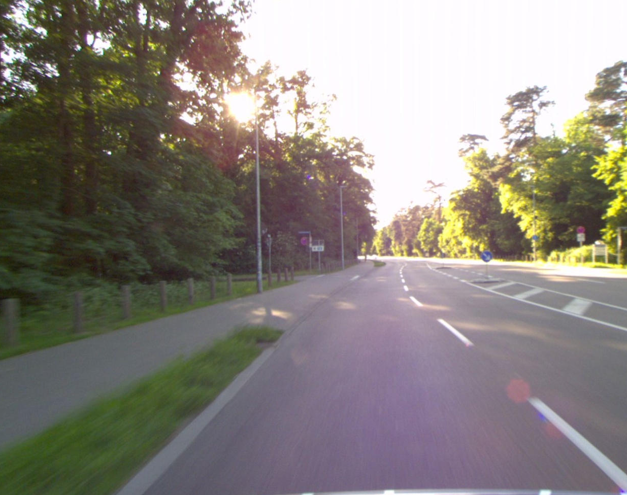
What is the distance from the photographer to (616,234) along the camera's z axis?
35.1 metres

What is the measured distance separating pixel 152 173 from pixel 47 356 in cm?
821

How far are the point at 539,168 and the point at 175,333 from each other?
5000cm

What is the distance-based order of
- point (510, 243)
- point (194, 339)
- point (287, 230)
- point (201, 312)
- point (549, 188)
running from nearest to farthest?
1. point (194, 339)
2. point (201, 312)
3. point (287, 230)
4. point (549, 188)
5. point (510, 243)

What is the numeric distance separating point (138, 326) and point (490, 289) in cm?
1422

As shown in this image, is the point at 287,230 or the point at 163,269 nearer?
the point at 163,269

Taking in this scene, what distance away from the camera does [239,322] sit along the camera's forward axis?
12.0 metres

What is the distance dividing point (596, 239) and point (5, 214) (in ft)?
162

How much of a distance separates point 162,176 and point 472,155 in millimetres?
66841

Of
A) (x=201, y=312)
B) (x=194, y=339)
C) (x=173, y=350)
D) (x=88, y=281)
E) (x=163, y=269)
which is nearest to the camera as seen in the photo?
(x=173, y=350)

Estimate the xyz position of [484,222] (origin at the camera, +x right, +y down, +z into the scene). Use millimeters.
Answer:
(29071, -4178, 73806)

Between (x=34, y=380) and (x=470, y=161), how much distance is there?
251 ft

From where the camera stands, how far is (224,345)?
8072mm

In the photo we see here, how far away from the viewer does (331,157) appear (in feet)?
163

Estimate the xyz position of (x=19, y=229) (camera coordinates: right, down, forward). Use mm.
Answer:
(-6213, -373, 11331)

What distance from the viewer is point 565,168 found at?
4551cm

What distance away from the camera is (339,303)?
16.2 meters

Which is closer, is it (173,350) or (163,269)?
(173,350)

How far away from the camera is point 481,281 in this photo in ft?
81.0

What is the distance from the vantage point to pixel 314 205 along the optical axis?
49.3m

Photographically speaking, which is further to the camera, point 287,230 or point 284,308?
point 287,230

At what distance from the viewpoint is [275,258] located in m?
42.2

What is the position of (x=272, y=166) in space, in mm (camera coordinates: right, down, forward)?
(-3181, -7232, 42837)
